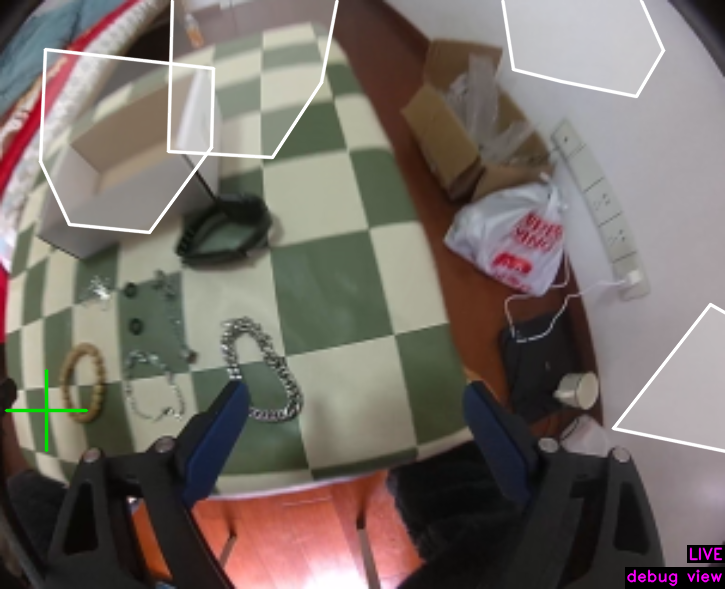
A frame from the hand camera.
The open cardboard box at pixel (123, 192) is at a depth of 0.149 meters.
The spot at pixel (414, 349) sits 0.195 meters from the camera.
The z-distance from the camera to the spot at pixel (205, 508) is 0.498 meters.
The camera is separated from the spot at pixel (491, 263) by 0.609 meters.
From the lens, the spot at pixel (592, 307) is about 0.575 meters away.
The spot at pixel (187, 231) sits 0.190 meters from the camera.
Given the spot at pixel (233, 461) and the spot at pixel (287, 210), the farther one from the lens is the spot at pixel (287, 210).
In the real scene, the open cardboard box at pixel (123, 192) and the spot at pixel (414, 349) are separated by 0.245 meters, point to point.
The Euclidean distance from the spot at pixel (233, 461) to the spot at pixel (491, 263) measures 0.615 meters.
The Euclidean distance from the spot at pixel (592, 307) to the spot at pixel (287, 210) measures 0.753 meters.
